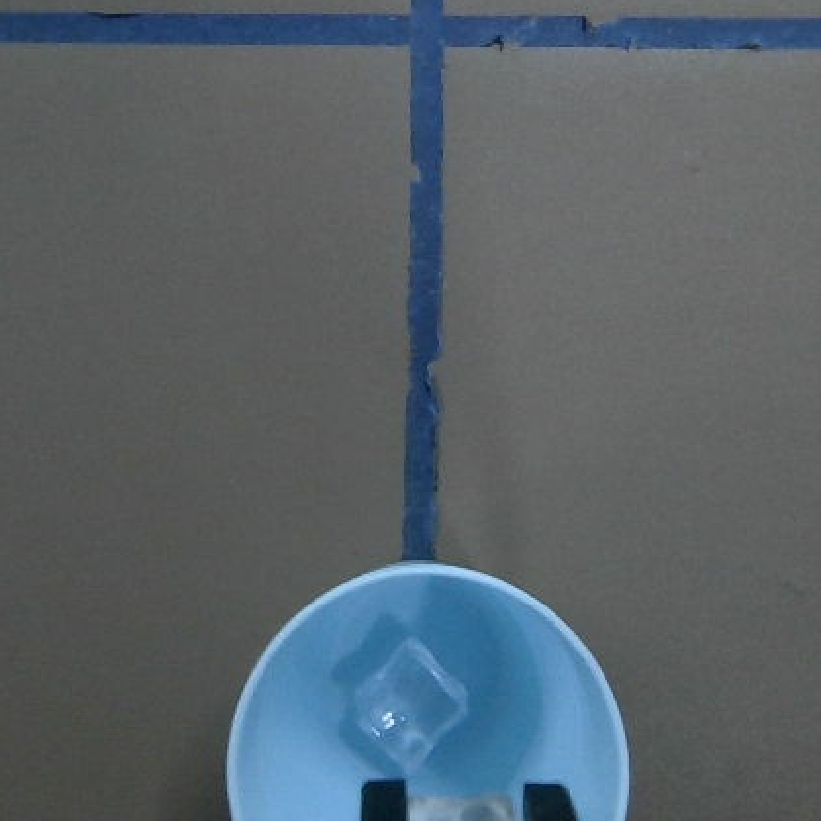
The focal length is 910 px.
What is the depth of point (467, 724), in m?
0.244
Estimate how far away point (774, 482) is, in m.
0.260
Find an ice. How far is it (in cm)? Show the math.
Pixel: (410, 704)
Opposite edges: (376, 740), (445, 670)
Size in pixels = sqrt((445 - 376)**2 + (740 - 670)**2) = 98 px
True size ~ 2.6 cm
Depth = focal length * true size / size in pixels = 910 * 2.6 / 98 = 24.1 cm
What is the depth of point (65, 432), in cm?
26.4
